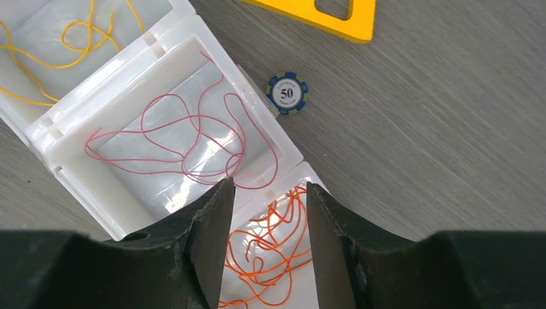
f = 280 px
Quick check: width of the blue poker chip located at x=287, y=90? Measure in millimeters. About 36 mm across.
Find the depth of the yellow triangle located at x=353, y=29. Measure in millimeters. About 245 mm.
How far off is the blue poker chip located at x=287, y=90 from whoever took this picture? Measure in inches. That's 10.4 in.
